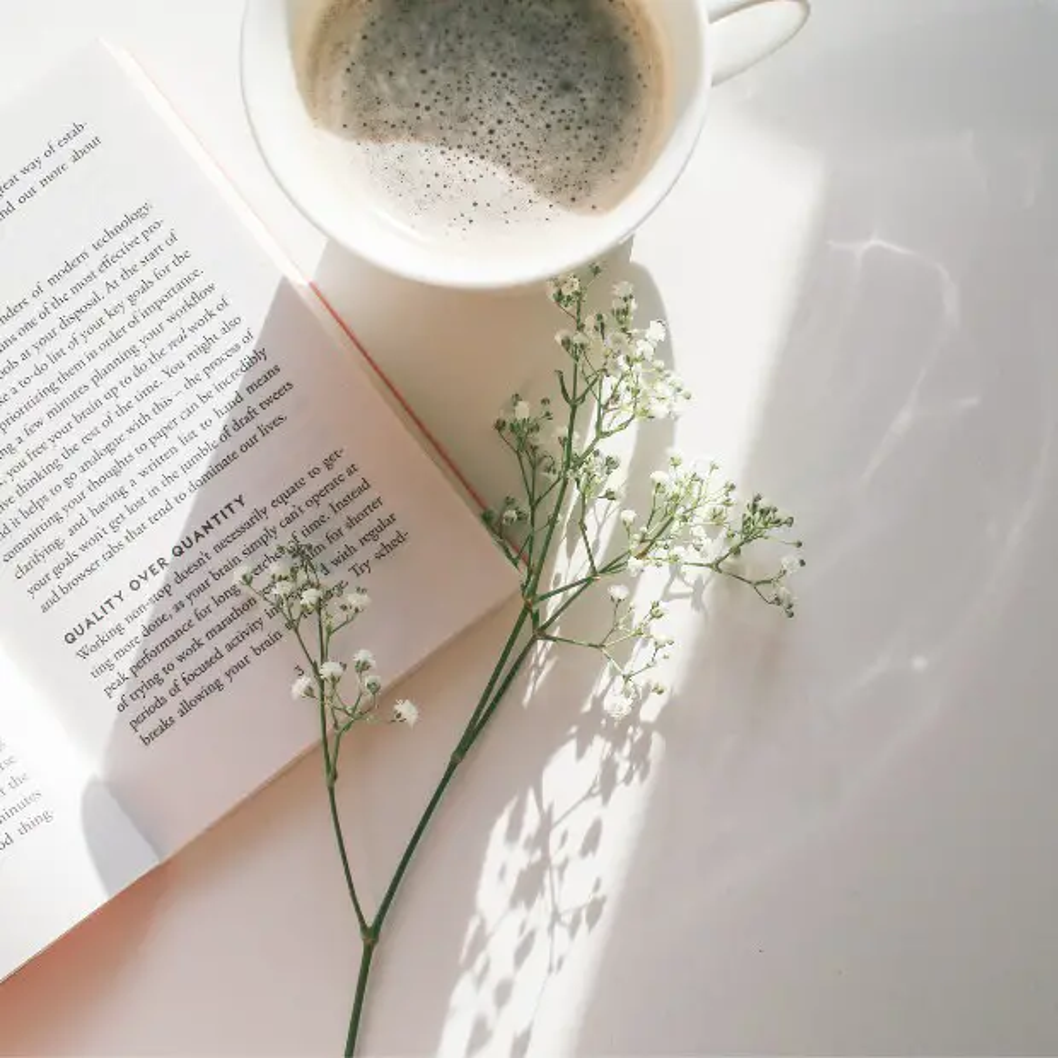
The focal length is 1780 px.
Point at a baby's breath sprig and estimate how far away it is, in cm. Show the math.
Location: (543, 533)
Edge pixels: (345, 1052), (686, 389)
Span in the image = sqrt((686 - 345)^2 + (1052 - 389)^2) = 746 px
Actual span: about 17.5 cm
Depth = focal length * actual span / span in the image = 1780 * 17.5 / 746 = 41.8 cm
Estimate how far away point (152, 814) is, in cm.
41.8
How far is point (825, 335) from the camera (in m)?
0.433
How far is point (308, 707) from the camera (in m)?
0.420
